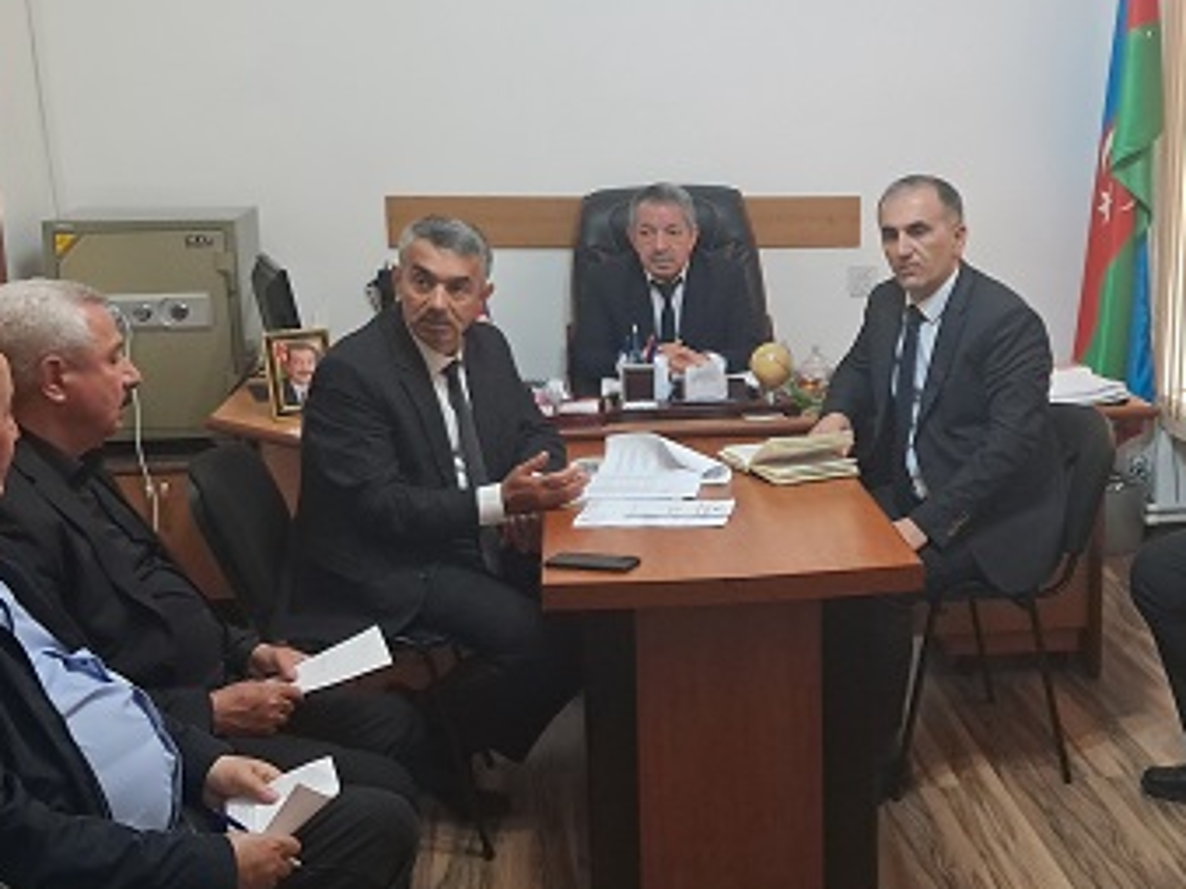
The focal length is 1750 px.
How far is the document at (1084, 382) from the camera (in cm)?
442.3
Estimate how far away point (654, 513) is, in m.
3.401
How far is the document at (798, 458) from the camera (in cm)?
370.6
